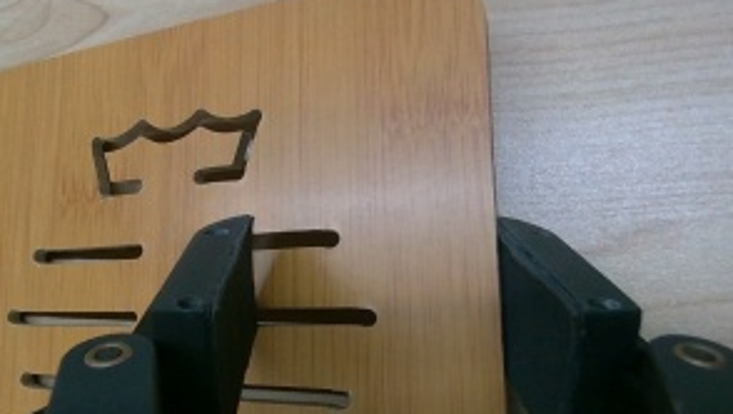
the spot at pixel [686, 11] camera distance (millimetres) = 114
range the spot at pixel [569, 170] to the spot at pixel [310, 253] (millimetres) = 57
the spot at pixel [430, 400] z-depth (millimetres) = 81
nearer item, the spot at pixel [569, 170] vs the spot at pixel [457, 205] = spot at pixel [457, 205]
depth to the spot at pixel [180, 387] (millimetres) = 69
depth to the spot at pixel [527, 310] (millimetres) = 77
